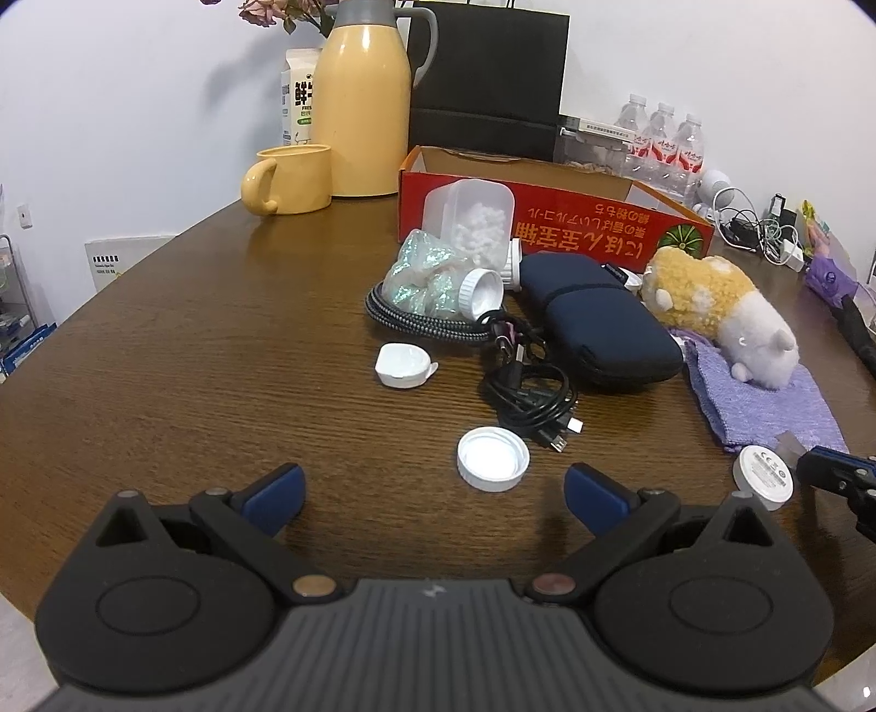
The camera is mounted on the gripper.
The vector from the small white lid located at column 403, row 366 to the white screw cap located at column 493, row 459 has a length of 69mm.
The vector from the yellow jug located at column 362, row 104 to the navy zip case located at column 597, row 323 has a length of 428mm.
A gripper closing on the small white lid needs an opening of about 31mm.
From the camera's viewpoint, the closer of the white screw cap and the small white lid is the white screw cap.
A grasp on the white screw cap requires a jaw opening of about 30mm.
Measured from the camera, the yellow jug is 444mm away.
